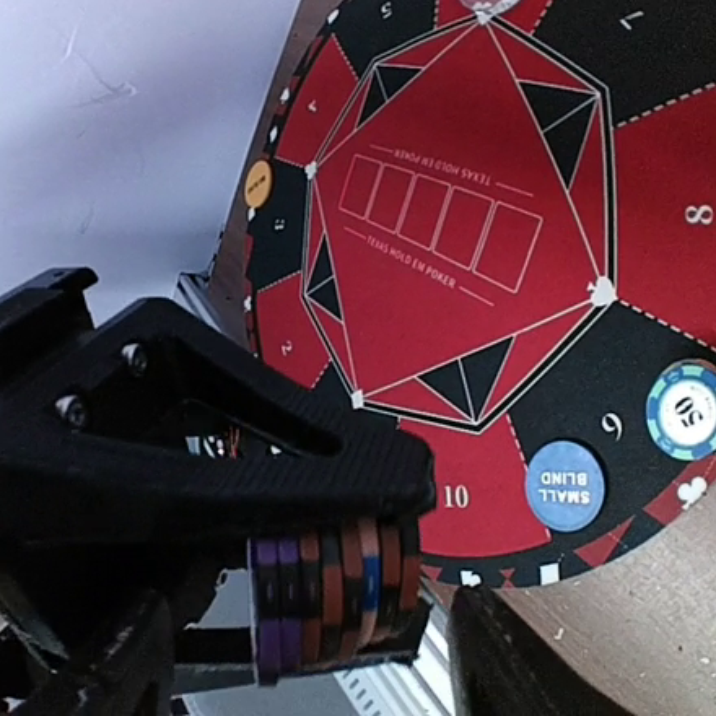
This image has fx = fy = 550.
Q1. How big is the sideways gap from the hand to the blue button, and which way?
A1. Right: 13.5 cm

Q2. If we only count the gripper's forward direction, how far is the blue button from the fingertips?
A2. Approximately 14.0 cm

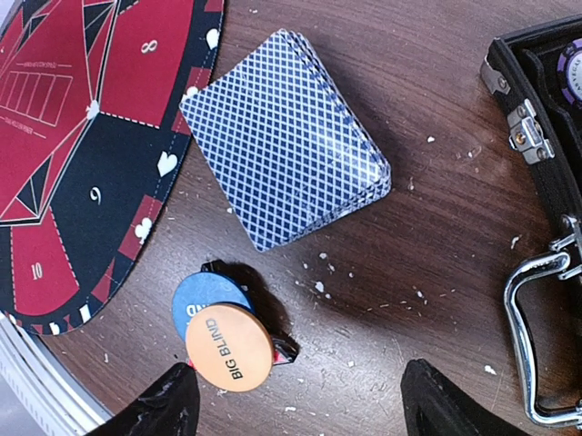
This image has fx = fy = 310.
Q3. How big is the sideways gap from the hand to the shiny metal handle, and which way?
A3. Right: 11.0 cm

Q4. If we only count the gripper's forward direction, how far is the shiny metal handle from the fingertips?
A4. Approximately 2.3 cm

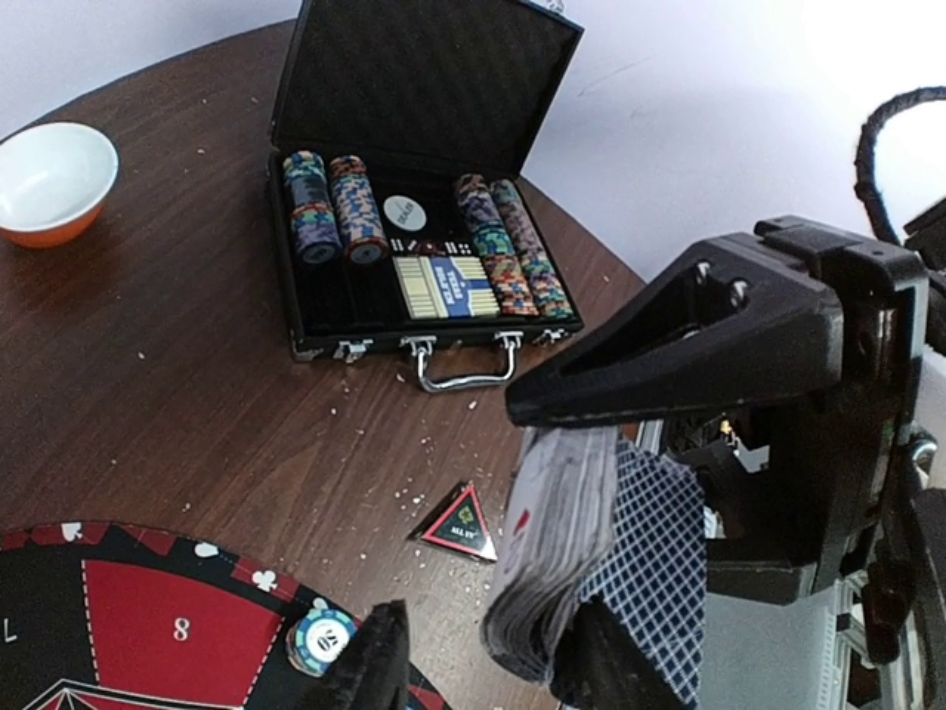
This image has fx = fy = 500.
Q5. How big is the sideways gap from the hand to the white bowl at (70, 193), and which way?
A5. Left: 34.0 cm

Q6. If we only count the gripper's forward direction, how far is the white bowl from the fingertips?
A6. Approximately 25.0 cm

